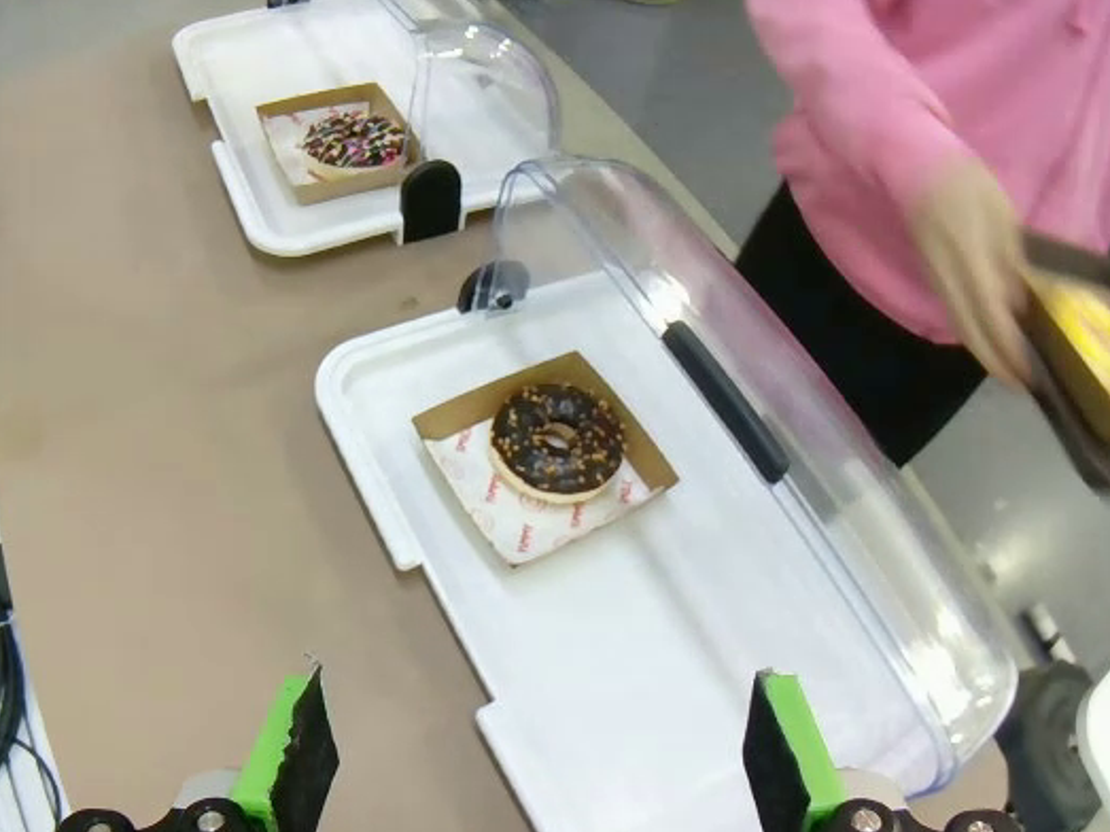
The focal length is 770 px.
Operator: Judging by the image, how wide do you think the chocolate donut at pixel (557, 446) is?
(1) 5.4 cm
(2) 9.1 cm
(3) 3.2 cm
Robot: 2
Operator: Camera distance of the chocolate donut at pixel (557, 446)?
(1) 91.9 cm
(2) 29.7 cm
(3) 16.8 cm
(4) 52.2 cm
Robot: 4
